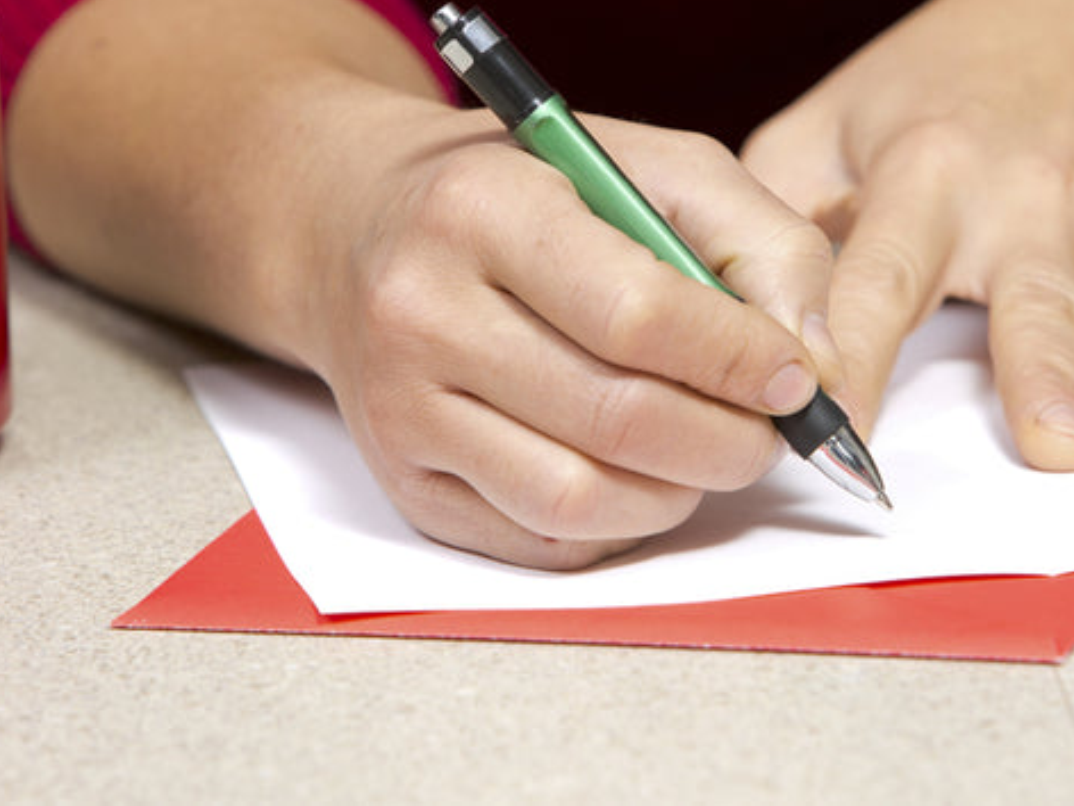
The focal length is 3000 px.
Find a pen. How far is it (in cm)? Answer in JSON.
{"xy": [624, 212], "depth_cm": 55.8}
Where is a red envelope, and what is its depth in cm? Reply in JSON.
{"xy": [767, 620], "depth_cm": 55.1}
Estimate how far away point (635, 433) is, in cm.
54.7
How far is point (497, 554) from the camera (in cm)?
57.6
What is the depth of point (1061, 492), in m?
0.60
